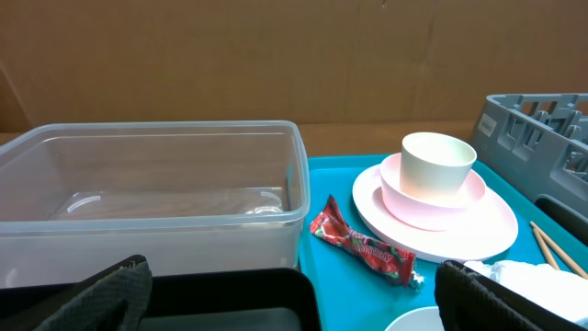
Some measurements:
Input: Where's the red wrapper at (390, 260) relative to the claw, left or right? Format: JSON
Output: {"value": "right"}
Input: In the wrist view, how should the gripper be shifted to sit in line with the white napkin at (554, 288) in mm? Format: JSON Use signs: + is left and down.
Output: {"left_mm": -210, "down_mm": 121}
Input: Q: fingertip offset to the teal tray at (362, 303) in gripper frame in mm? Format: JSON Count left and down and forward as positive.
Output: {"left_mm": -60, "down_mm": 154, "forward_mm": 113}
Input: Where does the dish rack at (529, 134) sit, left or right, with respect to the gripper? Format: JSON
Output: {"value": "right"}
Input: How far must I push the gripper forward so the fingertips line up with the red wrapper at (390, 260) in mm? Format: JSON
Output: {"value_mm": 136}
